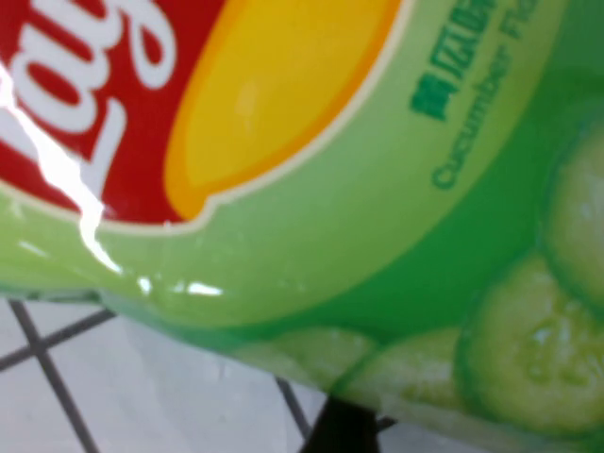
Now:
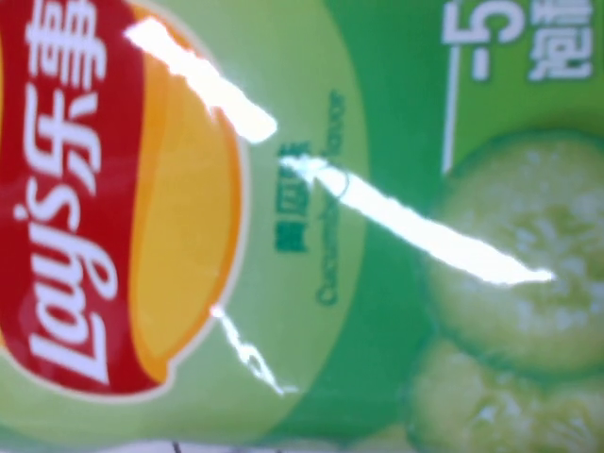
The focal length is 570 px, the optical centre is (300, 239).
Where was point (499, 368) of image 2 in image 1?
moved
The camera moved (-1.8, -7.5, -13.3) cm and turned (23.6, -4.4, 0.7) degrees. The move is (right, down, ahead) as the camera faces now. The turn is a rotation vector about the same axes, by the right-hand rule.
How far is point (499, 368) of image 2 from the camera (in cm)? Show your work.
Match in image 1: it moved, so can't triangulate
Estimated depth ≈ 8.3 cm
